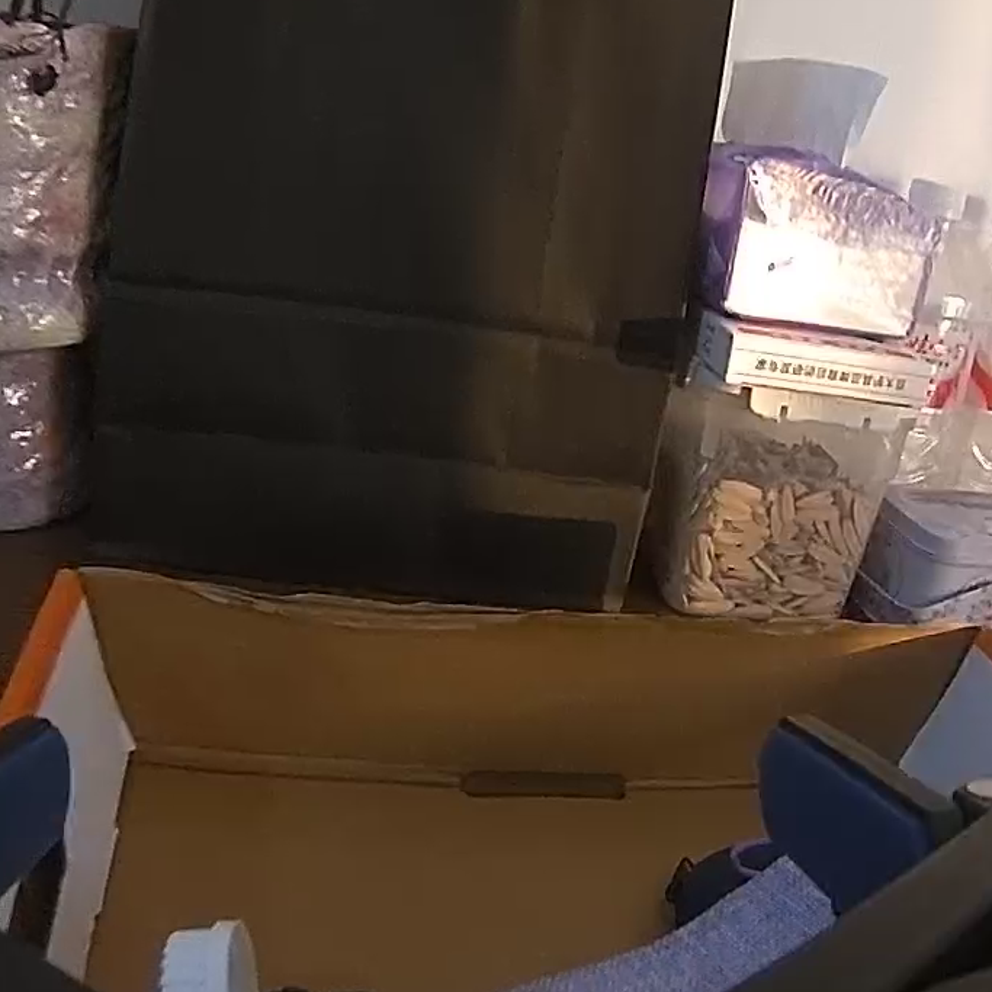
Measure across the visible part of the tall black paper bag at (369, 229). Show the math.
True size ~ 25.5 cm
Edges: (112, 197), (696, 270)
Size in pixels = sqrt((696 - 112)**2 + (270 - 197)**2) = 589 px
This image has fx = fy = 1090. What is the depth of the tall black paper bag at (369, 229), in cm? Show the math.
Depth = focal length * true size / size in pixels = 1090 * 25.5 / 589 = 47.2 cm
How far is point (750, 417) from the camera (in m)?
0.478
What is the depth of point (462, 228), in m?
0.459
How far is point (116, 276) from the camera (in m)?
0.461
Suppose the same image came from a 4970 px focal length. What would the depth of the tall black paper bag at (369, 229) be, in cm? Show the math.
Depth = focal length * true size / size in pixels = 4970 * 25.5 / 589 = 215.2 cm
